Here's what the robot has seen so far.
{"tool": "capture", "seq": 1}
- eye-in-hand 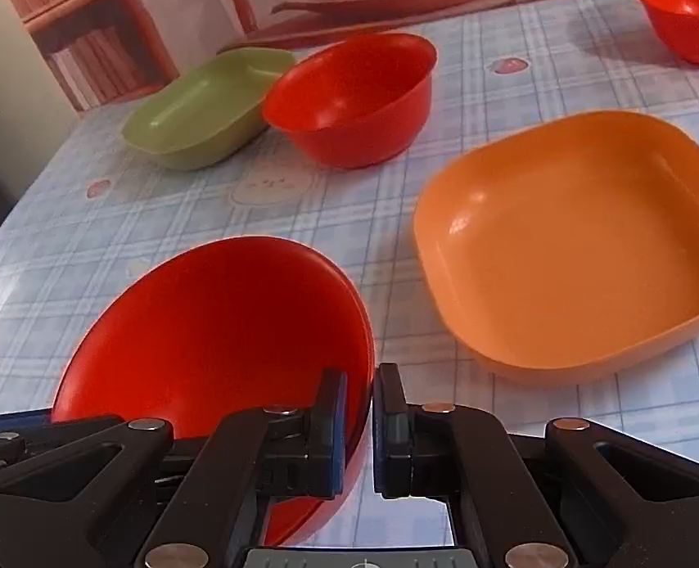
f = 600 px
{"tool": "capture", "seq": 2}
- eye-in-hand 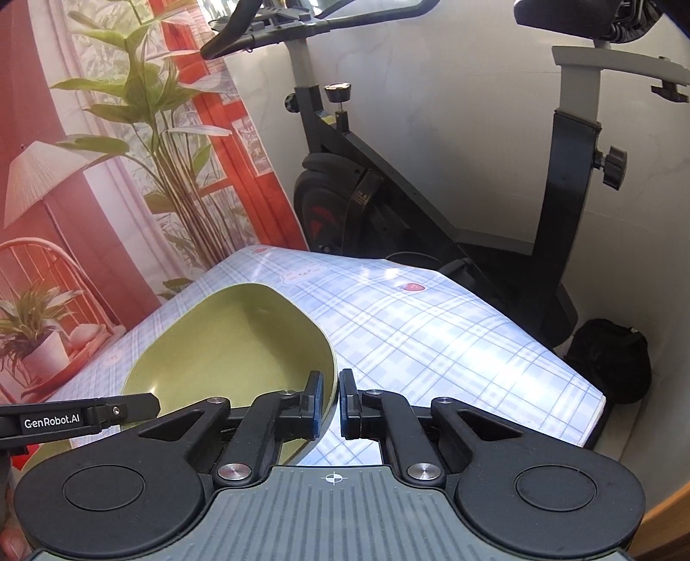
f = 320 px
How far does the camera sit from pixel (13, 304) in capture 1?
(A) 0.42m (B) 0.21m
A
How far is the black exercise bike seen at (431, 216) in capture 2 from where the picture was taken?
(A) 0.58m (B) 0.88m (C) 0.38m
A
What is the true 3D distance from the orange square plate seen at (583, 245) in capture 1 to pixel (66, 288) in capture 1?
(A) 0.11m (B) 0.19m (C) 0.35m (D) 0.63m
C
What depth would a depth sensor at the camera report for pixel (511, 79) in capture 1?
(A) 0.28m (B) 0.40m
B
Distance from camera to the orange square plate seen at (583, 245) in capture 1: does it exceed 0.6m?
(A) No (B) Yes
A
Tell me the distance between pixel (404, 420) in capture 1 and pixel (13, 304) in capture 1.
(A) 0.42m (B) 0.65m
A
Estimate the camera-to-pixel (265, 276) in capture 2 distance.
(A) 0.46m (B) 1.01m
A
